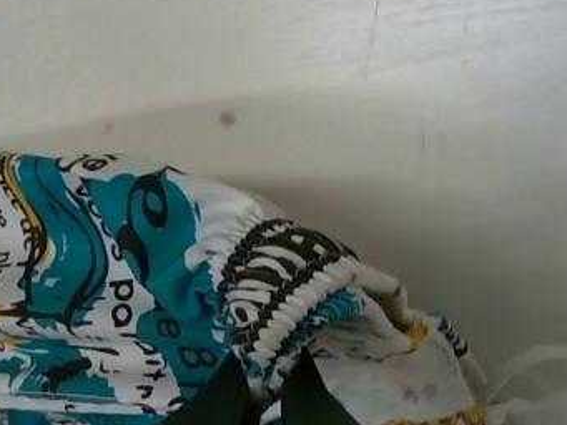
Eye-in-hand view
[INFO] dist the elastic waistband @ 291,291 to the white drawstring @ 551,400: 145 mm
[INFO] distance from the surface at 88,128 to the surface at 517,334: 189 mm
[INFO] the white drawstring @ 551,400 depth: 222 mm
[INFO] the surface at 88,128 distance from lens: 278 mm
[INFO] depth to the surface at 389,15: 224 mm
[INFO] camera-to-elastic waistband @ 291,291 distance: 124 mm
